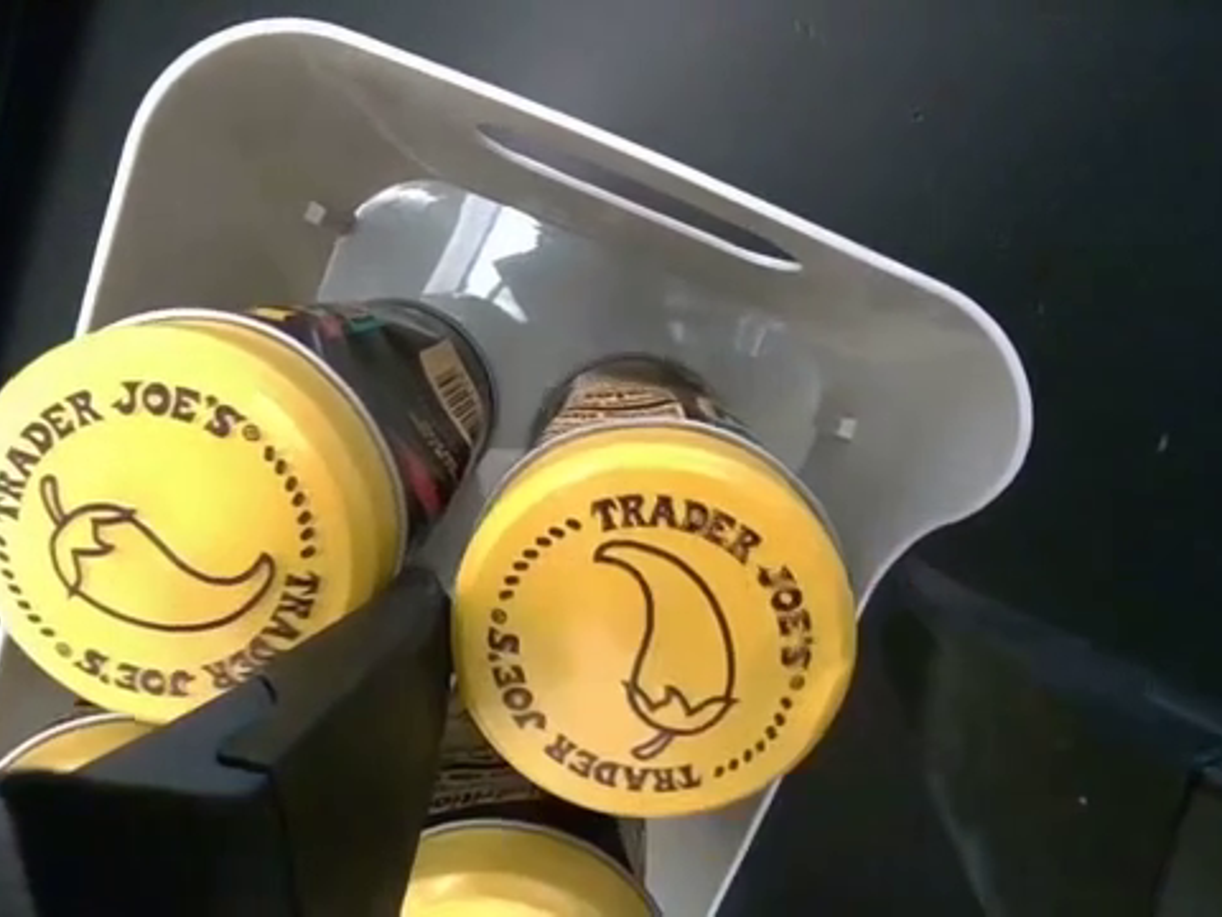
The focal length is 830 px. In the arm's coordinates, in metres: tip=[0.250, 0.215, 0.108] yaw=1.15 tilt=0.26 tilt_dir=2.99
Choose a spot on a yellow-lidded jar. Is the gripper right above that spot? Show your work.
Yellow-lidded jar: at (650, 610)
Going straight down, the gripper lands at: (665, 613)
Gap right in the picture ≈ -0.002 m
Gap up in the picture ≈ 0.005 m
Picture right, in the arm's axes = (cos(yaw), sin(yaw)) = (cos(1.15), sin(1.15)) = (0.408, 0.913)
Picture up, in the arm's axes = (-sin(yaw), cos(yaw)) = (-0.913, 0.408)
Move = gap right * picture right + gap up * picture up = -0.002 * (0.408, 0.913) + 0.005 * (-0.913, 0.408) = (-0.005, 0.000) m
Goal = tip + move = (0.250, 0.215) + (-0.005, 0.000) = (0.245, 0.215) m
Distance to move = sqrt((-0.005)^2 + 0.000^2) = 0.005 m
Lined up (within 0.02 m)? 0.005 < 0.02, so yes
